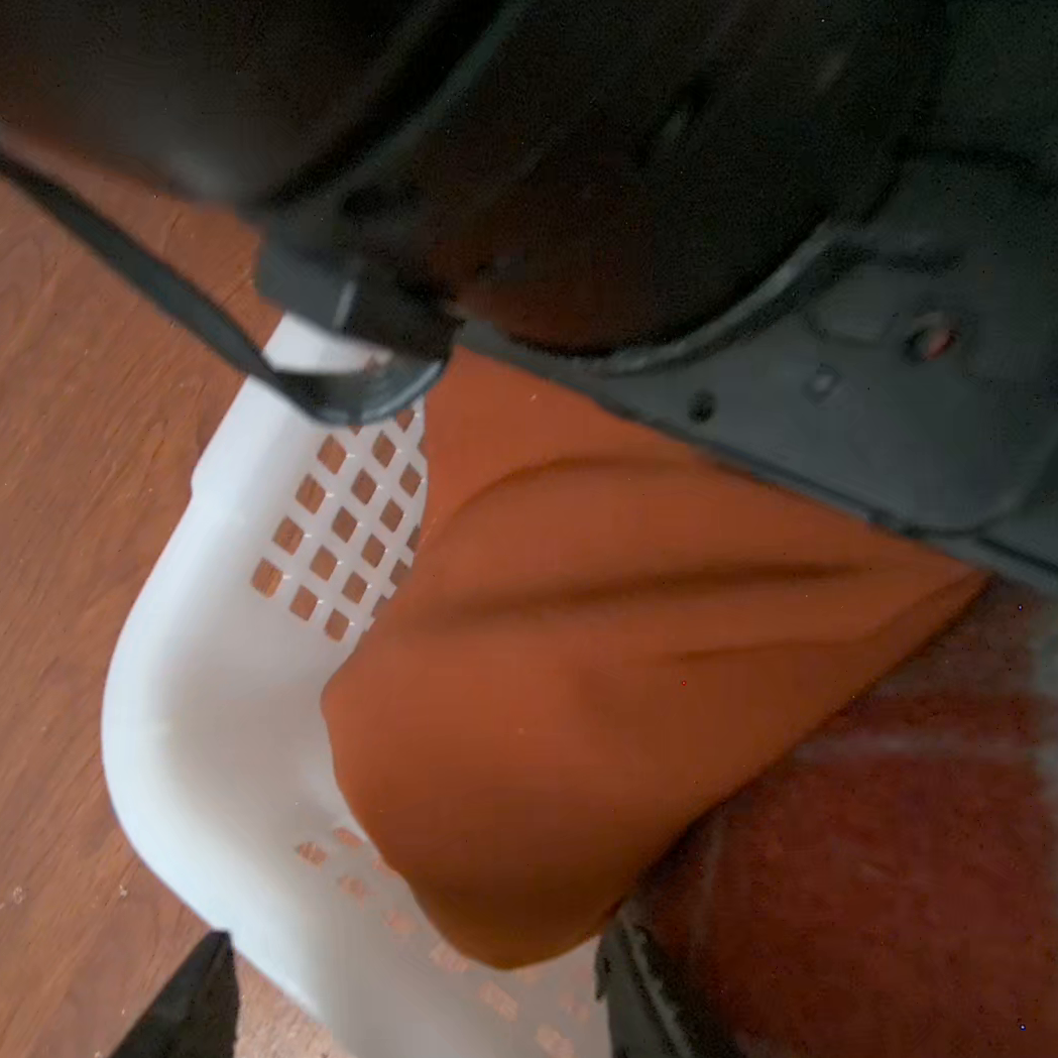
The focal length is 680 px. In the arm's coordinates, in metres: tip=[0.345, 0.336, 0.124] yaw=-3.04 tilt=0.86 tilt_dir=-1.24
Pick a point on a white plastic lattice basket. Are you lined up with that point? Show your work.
White plastic lattice basket: at (289, 555)
Spot straight below the gripper: (541, 921)
Error right in the image ≈ -0.053 m
Error up in the image ≈ 0.083 m
Image right, in the arm's axes = (cos(yaw), sin(yaw)) = (cos(-3.04), sin(-3.04)) = (-0.995, -0.101)
Image up, in the arm's axes = (-sin(yaw), cos(yaw)) = (0.101, -0.995)
Move = error right × image right + error up × image up = -0.053 × (-0.995, -0.101) + 0.083 × (0.101, -0.995) = (0.061, -0.077) m
Target = tip + move = (0.345, 0.336) + (0.061, -0.077) = (0.406, 0.259) m
Length of the move = √(0.061² + (-0.077)²) = 0.098 m
Lined up (within 0.02 m)? 0.098 ≥ 0.02, so no
